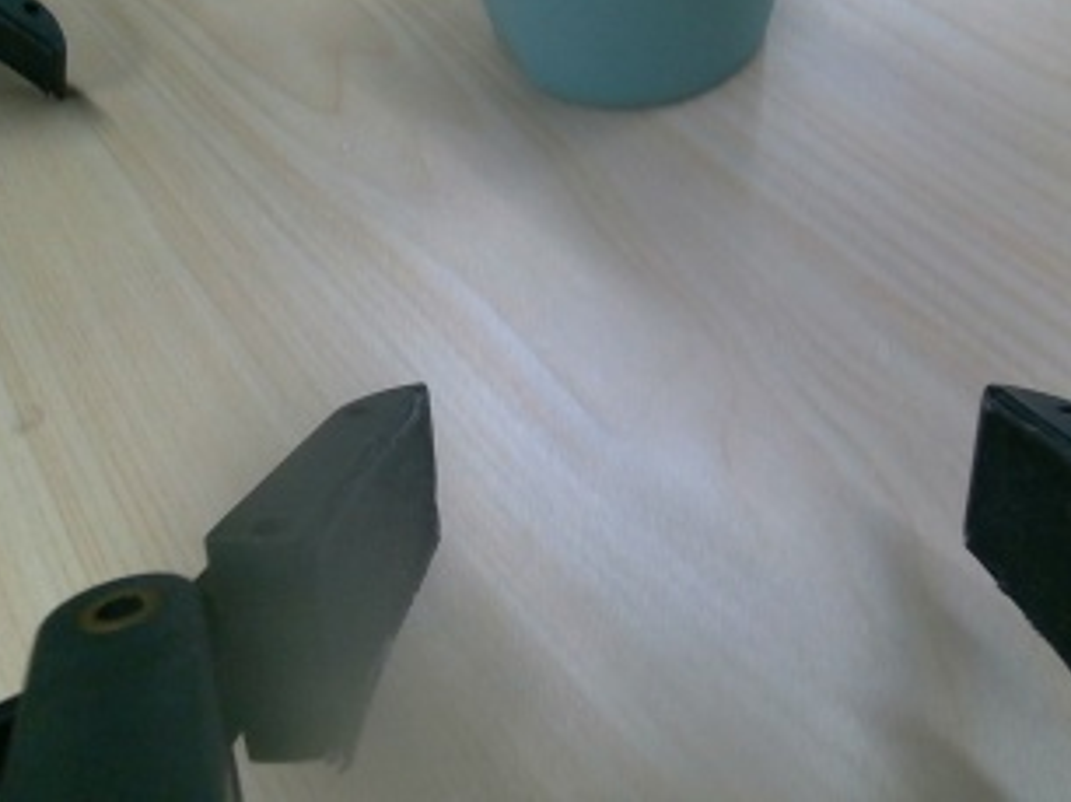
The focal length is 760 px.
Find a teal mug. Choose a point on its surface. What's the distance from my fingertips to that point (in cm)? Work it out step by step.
Where the fingertips would meet: at (695, 439), depth ≈ 11.2 cm
Teal mug: at (628, 33), depth ≈ 15.9 cm
Ahead = object depth - fingertip depth = 15.9 - 11.2 = 4.7 cm
Right of the fingertips ≈ -1.0 cm
Down from the fingertips ≈ -8.2 cm
Total distance = sqrt(ahead^2 + right^2 + down^2) = sqrt(4.7^2 + (-1.0)^2 + (-8.2)^2) = 9.5 cm
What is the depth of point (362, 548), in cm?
7.5
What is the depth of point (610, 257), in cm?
15.4
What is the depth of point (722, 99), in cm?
17.7
